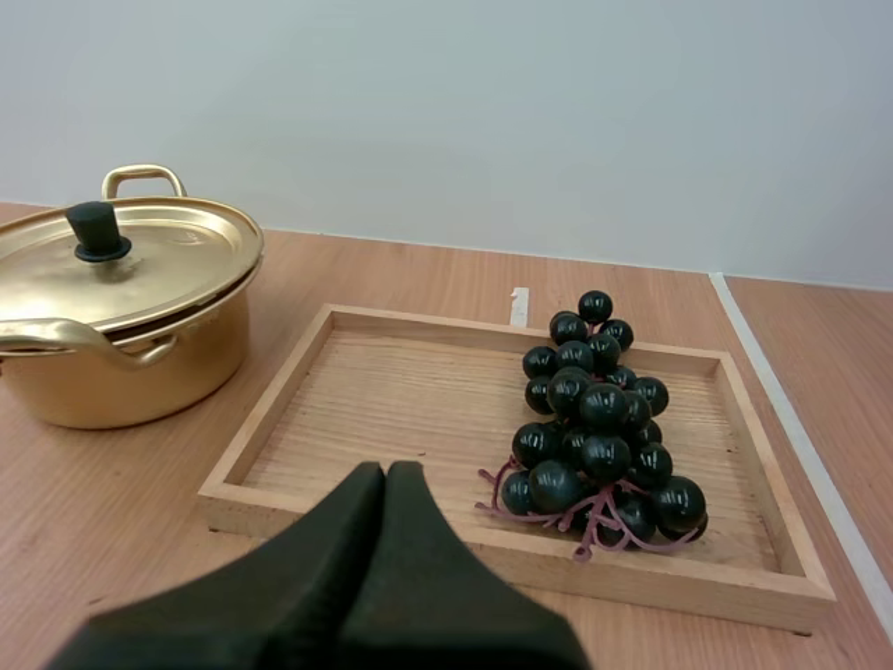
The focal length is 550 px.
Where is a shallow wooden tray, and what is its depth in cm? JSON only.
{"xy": [385, 387], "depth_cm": 32.2}
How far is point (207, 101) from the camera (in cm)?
44.7
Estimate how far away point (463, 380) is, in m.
0.329
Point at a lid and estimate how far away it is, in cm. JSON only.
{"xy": [119, 264], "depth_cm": 29.2}
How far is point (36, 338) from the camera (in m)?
0.216
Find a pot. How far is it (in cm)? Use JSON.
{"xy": [126, 299], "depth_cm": 26.9}
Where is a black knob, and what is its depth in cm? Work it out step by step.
Pixel: (94, 224)
Endpoints: (91, 202), (106, 260)
Size in pixels = √((106 − 91)² + (260 − 202)²) = 60 px
True size ≈ 3.1 cm
Distance = focal length × true size ÷ size in pixels = 550 × 3.1 ÷ 60 = 28.4 cm
